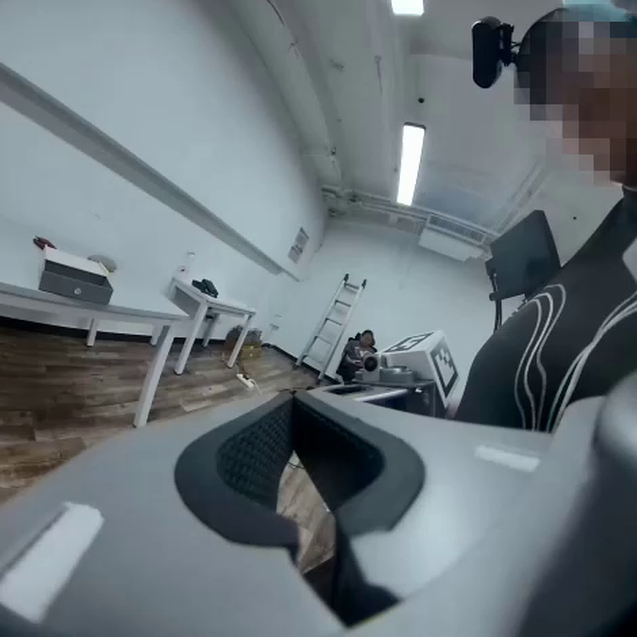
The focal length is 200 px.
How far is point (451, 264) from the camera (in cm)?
311.4
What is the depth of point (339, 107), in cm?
183.5
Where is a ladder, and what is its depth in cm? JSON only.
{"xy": [347, 294], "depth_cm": 357.0}
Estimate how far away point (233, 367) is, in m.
2.262
